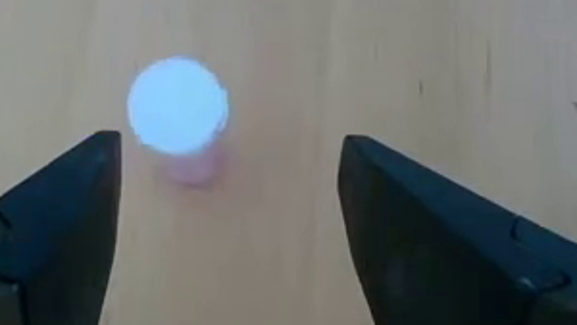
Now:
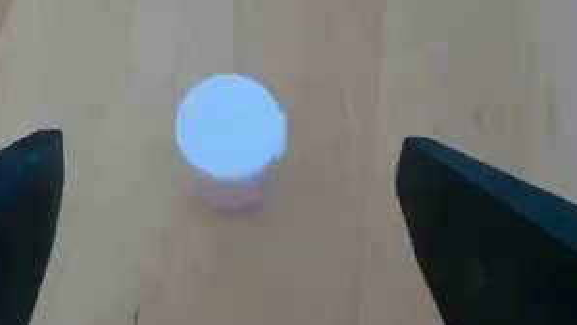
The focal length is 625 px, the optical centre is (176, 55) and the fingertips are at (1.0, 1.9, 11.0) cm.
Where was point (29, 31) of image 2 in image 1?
[0, 24]
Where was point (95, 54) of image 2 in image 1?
[60, 43]
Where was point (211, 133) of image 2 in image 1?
[162, 112]
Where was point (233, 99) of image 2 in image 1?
[178, 80]
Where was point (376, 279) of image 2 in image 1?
[322, 245]
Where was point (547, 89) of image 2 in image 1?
[483, 58]
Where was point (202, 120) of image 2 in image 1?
[152, 101]
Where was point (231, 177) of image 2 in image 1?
[183, 155]
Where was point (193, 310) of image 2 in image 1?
[157, 280]
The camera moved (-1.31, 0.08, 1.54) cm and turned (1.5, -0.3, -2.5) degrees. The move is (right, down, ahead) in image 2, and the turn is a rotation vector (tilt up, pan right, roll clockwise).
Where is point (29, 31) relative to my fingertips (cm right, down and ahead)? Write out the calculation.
Match in image 1: (0, 24)
Lens distortion: small
Without the rotation = (0, 24) rotated by (-1.5, 0.3, 2.5) degrees = (5, 33)
Parallax in x = 5 − 29 = -24 px
Pixels from centre = 5 − 176 = -171 px
Depth = (focal length × move right − pixels from centre × move ahead) ÷ parallax = (625 × (-1.31) − (-171) × 1.54) ÷ (-24) = (-818.75 − (-263.34)) ÷ (-24) = -555.41 ÷ (-24) = 23.1 cm
Right of the camera = (x − centre x) × depth ÷ focal length = (29 − 176) × 23.1 ÷ 625 = -5.4 cm
Down from the camera = (y − centre y) × depth ÷ focal length = (31 − 55) × 23.1 ÷ 625 = -0.9 cm
From the fingertips = (right, down, depth) − fingertips = (-5.4, -0.9, 23.1) − (1.0, 1.9, 11.0) = (-6.4, -2.8, 12.1) cm
Between the fingers? no
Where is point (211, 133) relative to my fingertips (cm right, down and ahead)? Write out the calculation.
Match in image 1: (162, 112)
Lens distortion: small
Without the rotation = (162, 112) rotated by (-1.5, 0.3, 2.5) degrees = (162, 128)
Parallax in x = 162 − 211 = -49 px
Pixels from centre = 162 − 176 = -14 px
Depth = (focal length × move right − pixels from centre × move ahead) ÷ parallax = (625 × (-1.31) − (-14) × 1.54) ÷ (-49) = (-818.75 − (-21.56)) ÷ (-49) = -797.19 ÷ (-49) = 16.3 cm
Right of the camera = (x − centre x) × depth ÷ focal length = (211 − 176) × 16.3 ÷ 625 = 0.9 cm
Down from the camera = (y − centre y) × depth ÷ focal length = (133 − 55) × 16.3 ÷ 625 = 2.0 cm
From the fingertips = (right, down, depth) − fingertips = (0.9, 2.0, 16.3) − (1.0, 1.9, 11.0) = (-0.1, 0.1, 5.3) cm
Between the fingers? no
